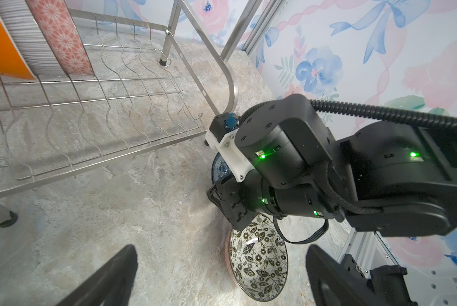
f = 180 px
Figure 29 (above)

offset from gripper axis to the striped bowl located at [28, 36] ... 0.206 m to the left, 0.106 m up.
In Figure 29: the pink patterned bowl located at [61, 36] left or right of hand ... Left.
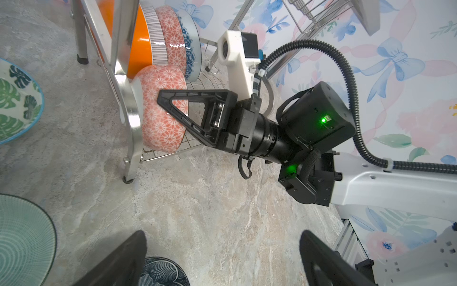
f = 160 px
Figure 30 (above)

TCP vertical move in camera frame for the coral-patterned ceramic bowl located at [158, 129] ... Up.
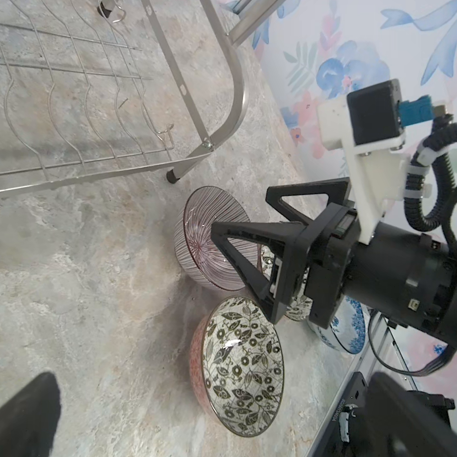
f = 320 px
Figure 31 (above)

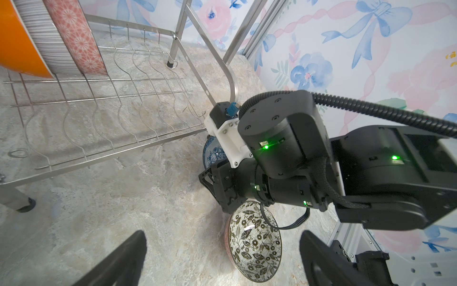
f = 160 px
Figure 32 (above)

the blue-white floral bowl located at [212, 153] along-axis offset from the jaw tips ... 0.241 m.
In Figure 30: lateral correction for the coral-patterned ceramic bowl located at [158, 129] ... Left.
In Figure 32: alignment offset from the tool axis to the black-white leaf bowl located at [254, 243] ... 0.063 m to the right, 0.221 m down.
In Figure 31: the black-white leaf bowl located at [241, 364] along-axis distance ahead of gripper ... 0.186 m.
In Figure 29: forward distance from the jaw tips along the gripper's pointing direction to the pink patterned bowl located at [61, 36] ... 0.180 m.
